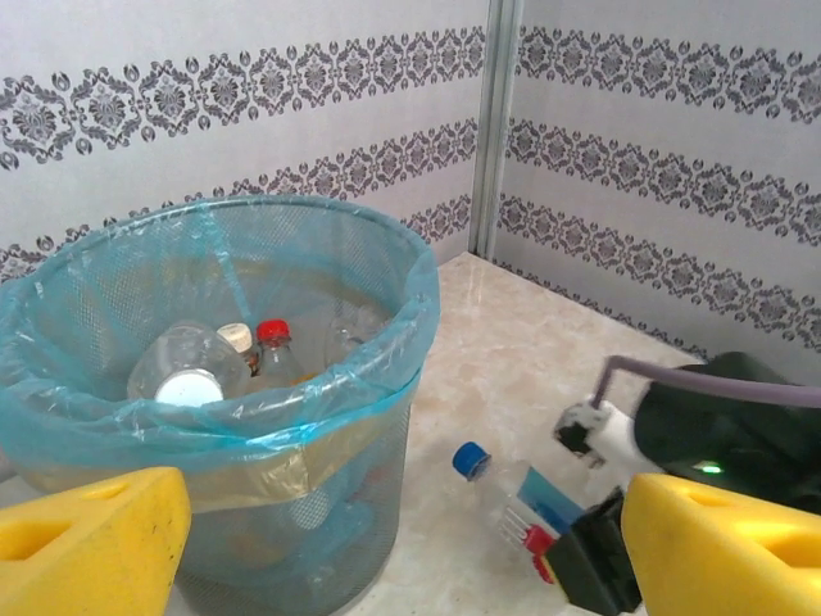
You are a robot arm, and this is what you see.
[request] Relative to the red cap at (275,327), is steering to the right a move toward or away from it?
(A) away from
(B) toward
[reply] A
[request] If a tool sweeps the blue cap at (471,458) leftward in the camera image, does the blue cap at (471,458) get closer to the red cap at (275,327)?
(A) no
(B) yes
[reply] B
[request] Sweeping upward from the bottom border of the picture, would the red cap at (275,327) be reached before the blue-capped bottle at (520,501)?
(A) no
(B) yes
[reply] A
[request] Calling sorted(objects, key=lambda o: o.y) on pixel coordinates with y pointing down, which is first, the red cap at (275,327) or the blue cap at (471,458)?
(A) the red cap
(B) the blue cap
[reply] A
